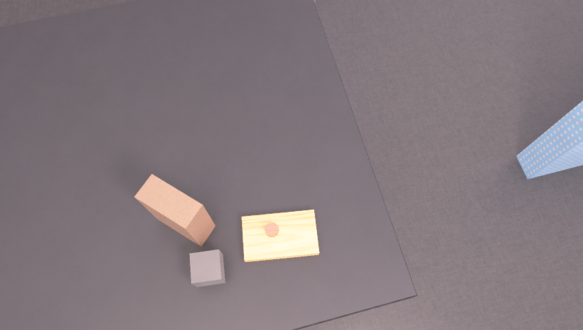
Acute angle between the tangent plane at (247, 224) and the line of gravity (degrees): 90 degrees
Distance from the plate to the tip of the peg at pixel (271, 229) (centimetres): 1 centimetre
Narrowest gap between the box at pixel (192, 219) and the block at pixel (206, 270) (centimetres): 2 centimetres
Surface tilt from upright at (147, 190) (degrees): 90 degrees
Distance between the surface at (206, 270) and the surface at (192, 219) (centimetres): 11 centimetres
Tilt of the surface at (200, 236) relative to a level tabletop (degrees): 90 degrees
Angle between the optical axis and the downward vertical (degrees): 22 degrees
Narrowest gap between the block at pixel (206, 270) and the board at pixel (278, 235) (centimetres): 4 centimetres
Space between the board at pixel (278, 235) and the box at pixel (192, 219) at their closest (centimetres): 5 centimetres
